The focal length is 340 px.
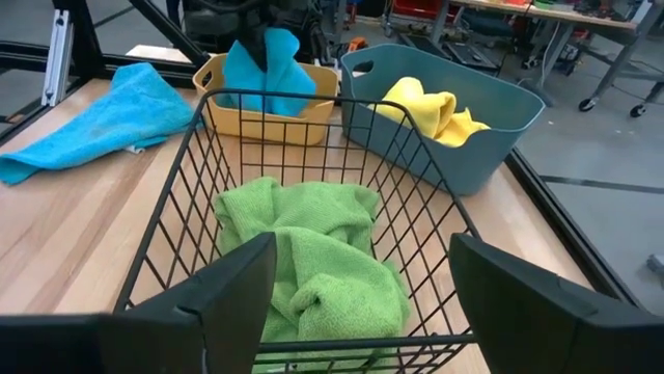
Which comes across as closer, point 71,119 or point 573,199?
point 71,119

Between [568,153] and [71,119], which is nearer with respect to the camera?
[71,119]

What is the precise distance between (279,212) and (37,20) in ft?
11.94

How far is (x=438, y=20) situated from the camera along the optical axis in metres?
2.86

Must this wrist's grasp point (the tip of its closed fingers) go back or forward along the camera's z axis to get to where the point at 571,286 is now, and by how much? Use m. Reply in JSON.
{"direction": "back", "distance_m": 0.038}

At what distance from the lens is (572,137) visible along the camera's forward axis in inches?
99.42

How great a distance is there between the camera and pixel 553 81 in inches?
135.85

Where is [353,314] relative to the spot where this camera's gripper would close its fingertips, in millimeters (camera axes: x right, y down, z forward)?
(1, 58, 96)

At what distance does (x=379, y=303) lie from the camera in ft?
0.73

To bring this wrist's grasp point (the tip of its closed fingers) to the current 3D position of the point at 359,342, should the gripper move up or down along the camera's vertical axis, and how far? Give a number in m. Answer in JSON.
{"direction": "down", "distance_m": 0.058}

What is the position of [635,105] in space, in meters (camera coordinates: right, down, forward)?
(2.800, -0.771, 3.096)

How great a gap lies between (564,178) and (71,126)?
2.42m

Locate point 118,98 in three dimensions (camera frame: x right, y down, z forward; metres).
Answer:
(-0.310, -0.130, 0.480)

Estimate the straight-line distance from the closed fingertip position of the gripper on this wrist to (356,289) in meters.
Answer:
0.12

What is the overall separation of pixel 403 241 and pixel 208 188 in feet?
0.79

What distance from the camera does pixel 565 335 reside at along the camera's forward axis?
0.06 metres

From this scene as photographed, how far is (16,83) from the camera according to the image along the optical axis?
201.5 cm

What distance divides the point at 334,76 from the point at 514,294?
0.51 meters

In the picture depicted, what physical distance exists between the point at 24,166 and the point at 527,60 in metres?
4.19

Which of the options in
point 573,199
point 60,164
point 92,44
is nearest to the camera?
point 60,164

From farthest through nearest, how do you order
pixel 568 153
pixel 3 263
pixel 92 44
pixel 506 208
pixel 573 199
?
1. pixel 568 153
2. pixel 573 199
3. pixel 92 44
4. pixel 506 208
5. pixel 3 263

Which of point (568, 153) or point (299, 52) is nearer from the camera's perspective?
point (299, 52)

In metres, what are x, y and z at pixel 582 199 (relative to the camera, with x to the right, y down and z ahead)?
(1.437, 0.066, 1.926)

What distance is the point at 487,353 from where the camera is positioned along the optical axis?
3.38 inches

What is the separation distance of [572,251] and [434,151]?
0.20 m

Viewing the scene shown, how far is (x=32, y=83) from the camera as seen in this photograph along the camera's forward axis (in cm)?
204.8

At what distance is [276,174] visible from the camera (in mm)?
446
